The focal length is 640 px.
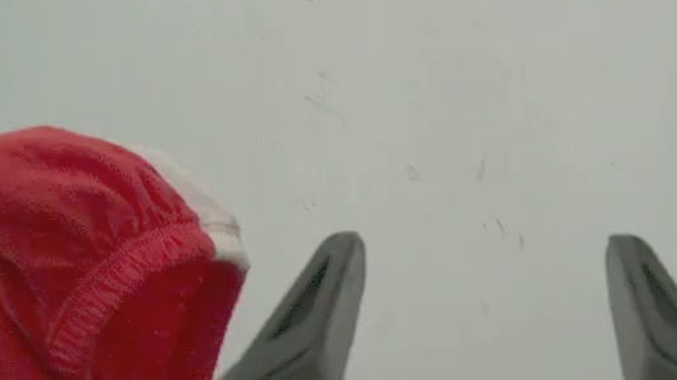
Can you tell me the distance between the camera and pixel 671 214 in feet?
1.61

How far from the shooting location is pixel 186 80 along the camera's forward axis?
623mm

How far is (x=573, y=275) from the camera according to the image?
53.0cm

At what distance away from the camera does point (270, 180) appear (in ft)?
2.01

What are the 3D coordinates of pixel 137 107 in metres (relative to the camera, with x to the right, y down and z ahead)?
(-0.182, -0.077, 0.644)

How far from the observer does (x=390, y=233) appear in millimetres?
582

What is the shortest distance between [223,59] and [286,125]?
0.08 m

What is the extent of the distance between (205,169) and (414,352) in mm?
257

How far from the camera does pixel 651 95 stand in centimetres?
48.1

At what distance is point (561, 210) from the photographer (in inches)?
20.65

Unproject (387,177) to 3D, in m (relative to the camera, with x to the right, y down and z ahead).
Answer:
(0.043, -0.011, 0.574)

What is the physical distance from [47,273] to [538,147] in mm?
403

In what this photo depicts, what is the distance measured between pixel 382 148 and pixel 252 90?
130 millimetres

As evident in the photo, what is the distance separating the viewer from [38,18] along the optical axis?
2.173ft

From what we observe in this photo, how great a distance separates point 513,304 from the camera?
0.55 m

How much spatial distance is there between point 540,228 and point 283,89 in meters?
0.26

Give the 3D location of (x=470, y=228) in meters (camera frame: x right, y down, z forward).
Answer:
(0.114, 0.035, 0.555)

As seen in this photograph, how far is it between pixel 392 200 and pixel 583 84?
0.20m
